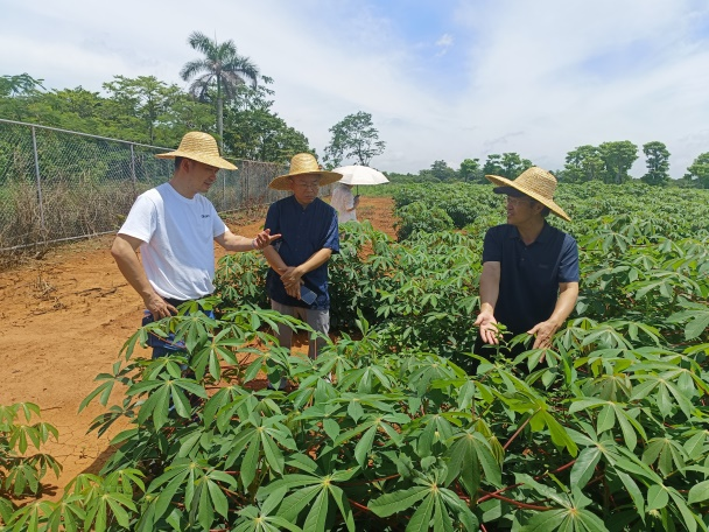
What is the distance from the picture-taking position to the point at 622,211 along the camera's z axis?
840cm

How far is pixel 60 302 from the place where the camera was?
490cm

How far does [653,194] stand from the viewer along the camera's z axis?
15961mm

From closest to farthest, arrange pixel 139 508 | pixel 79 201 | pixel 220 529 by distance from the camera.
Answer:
pixel 220 529
pixel 139 508
pixel 79 201

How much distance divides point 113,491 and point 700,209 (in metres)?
10.5

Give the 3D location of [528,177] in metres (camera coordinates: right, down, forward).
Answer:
(0.81, -0.41, 2.08)

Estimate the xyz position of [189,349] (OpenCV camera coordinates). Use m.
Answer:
(-0.51, 0.26, 1.38)

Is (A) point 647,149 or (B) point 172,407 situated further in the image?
(A) point 647,149

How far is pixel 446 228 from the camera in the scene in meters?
9.53

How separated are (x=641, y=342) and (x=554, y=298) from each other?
428 millimetres

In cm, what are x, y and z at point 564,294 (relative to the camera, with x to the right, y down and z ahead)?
(95, 13, 202)

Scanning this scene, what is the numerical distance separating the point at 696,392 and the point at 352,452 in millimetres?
923

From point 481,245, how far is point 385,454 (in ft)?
12.4

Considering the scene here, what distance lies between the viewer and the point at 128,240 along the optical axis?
1.85 m

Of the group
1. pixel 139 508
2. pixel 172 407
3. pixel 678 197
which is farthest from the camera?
pixel 678 197

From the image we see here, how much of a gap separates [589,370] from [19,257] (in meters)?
7.05

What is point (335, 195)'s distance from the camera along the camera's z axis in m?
5.73

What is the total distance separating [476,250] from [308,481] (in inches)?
146

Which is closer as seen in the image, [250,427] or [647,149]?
[250,427]

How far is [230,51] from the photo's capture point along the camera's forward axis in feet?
87.0

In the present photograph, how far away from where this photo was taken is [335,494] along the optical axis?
0.97 metres

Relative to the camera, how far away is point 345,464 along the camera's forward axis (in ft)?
3.69

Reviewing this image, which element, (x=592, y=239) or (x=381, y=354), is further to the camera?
(x=592, y=239)
